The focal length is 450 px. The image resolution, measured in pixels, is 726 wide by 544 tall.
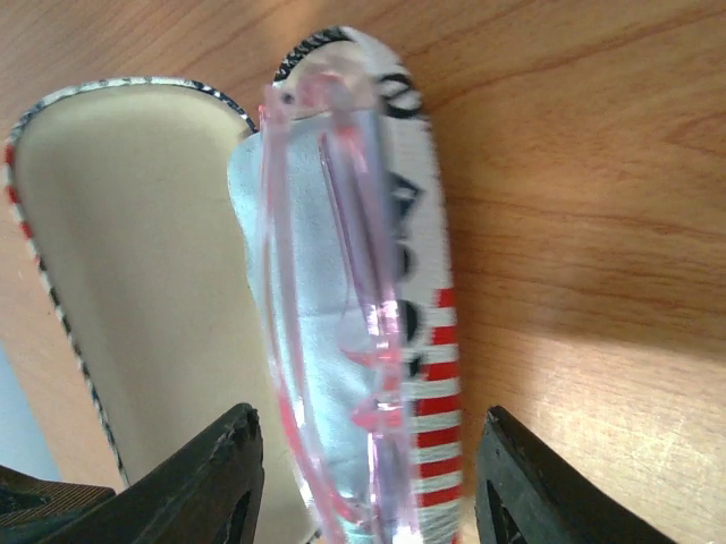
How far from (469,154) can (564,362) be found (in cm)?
5.3

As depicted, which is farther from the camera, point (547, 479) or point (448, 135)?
point (448, 135)

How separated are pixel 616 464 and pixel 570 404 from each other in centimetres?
1.7

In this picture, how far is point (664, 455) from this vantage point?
0.318ft

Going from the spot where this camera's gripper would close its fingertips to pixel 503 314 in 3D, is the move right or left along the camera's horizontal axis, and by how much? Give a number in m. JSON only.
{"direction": "right", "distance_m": 0.033}

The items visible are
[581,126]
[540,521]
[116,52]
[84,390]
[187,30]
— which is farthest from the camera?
[84,390]

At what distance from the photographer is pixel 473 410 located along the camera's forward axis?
0.126 metres

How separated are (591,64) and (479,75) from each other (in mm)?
22

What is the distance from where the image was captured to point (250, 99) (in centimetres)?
13.6

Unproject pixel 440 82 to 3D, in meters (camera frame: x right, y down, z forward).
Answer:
(0.017, -0.042, 0.098)

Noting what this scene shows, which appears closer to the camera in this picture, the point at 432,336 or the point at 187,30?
the point at 432,336

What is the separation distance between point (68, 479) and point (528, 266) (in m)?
0.752

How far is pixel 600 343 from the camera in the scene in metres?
0.097

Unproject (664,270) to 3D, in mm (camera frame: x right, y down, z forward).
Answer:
(58, 0, 85)

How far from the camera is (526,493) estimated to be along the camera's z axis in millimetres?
67

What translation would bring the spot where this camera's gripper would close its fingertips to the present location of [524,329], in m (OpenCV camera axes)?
(0.038, -0.018, 0.012)

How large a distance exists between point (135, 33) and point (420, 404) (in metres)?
0.164

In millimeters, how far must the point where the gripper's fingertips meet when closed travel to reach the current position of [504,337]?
41

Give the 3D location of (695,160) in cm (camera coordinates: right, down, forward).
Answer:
(5.8, -1.9, 7.6)

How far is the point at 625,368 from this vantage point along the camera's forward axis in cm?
9.6

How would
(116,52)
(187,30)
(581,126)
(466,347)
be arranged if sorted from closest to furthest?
(581,126), (466,347), (187,30), (116,52)

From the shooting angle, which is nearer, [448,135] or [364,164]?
[364,164]

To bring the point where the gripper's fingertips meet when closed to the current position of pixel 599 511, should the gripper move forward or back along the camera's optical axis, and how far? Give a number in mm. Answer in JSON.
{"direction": "back", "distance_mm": 40}

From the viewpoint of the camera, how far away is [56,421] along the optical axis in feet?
1.715

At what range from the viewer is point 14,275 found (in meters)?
0.401

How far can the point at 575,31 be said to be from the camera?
8.0cm

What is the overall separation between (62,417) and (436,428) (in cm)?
54.9
